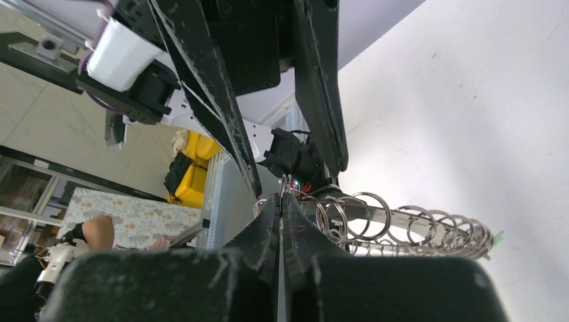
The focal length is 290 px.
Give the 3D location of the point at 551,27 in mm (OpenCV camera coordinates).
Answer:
(371, -189, 401)

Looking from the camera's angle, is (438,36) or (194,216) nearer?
(438,36)

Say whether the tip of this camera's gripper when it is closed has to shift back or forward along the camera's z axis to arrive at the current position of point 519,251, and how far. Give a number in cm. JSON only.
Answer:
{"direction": "forward", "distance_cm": 17.8}

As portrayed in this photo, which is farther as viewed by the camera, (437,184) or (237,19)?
(437,184)

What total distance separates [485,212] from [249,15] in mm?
379

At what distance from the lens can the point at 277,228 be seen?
98 mm

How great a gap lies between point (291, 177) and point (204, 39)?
0.53 m

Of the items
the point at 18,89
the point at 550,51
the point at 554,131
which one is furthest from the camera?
the point at 18,89

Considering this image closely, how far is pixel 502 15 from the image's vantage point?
0.46 meters

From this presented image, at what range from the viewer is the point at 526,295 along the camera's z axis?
0.31 meters

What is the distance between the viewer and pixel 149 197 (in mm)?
2631

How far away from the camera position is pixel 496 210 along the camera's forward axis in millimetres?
360

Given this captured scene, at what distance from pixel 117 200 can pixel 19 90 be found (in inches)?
44.23

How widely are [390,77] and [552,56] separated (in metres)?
0.26

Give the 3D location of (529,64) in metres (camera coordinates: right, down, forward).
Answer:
(0.343, -0.139, 0.402)

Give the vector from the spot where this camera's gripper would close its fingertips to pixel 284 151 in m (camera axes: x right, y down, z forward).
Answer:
(0.000, -0.042, 0.472)

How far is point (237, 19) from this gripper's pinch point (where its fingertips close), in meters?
0.10

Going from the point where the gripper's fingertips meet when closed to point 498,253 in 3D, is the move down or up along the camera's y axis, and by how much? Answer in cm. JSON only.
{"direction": "down", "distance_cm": 8.9}

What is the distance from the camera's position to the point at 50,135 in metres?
2.29

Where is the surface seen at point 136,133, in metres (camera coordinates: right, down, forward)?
(-1.433, -0.287, 2.784)

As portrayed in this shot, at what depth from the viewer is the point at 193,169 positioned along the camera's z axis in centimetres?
253.8

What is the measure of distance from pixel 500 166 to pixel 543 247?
10.9 cm

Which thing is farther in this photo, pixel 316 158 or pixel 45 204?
pixel 45 204

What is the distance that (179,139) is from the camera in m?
2.88

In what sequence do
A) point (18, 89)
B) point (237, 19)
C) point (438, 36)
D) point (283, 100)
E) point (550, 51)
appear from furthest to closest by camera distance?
point (18, 89) > point (283, 100) > point (438, 36) > point (550, 51) > point (237, 19)

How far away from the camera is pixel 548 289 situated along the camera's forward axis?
298 mm

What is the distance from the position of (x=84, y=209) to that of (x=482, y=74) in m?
2.71
